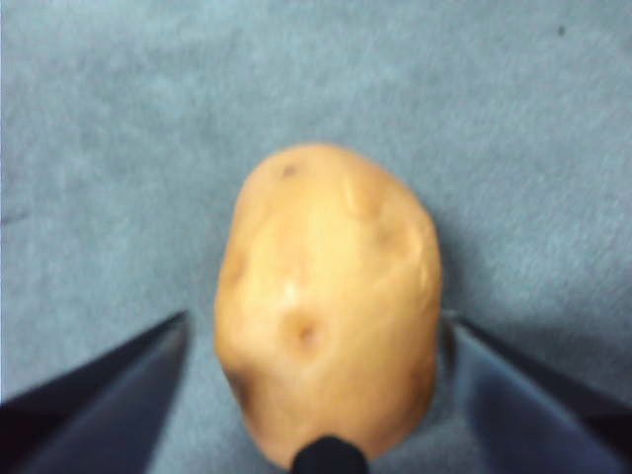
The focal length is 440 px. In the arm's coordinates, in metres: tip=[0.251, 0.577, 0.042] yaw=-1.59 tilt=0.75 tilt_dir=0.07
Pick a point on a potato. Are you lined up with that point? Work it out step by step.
Potato: pixel (331, 297)
Where the gripper would land, going straight down: (323, 321)
Gap right in the image ≈ 0.004 m
Gap up in the image ≈ -0.002 m
Image right, in the arm's axes = (cos(yaw), sin(yaw)) = (cos(-1.59), sin(-1.59)) = (-0.019, -1.000)
Image up, in the arm's axes = (-sin(yaw), cos(yaw)) = (1.000, -0.019)
Move = gap right * image right + gap up * image up = 0.004 * (-0.019, -1.000) + (-0.002) * (1.000, -0.019) = (-0.002, -0.004) m
New position = tip + move = (0.251, 0.577) + (-0.002, -0.004) = (0.249, 0.573) m
Length of the move = sqrt((-0.002)^2 + (-0.004)^2) = 0.004 m
Lined up (within 0.02 m)? 0.004 < 0.02, so yes
